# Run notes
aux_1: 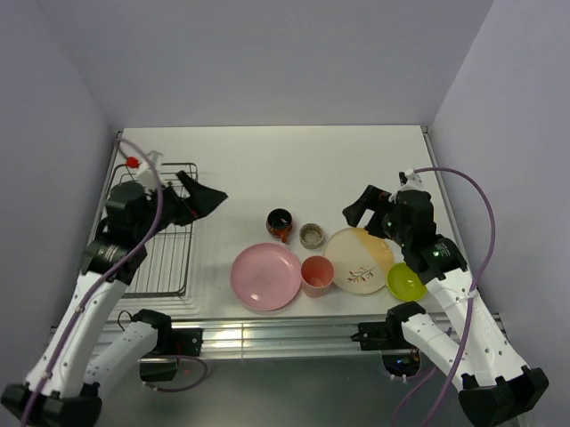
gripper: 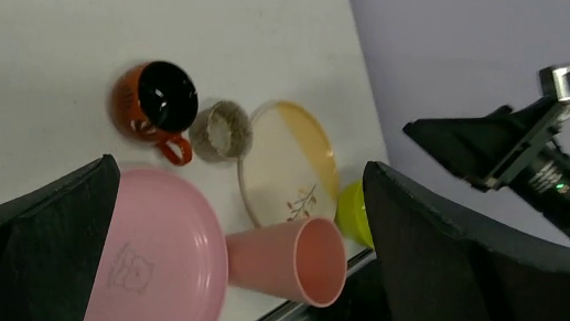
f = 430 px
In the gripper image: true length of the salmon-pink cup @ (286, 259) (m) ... 0.127
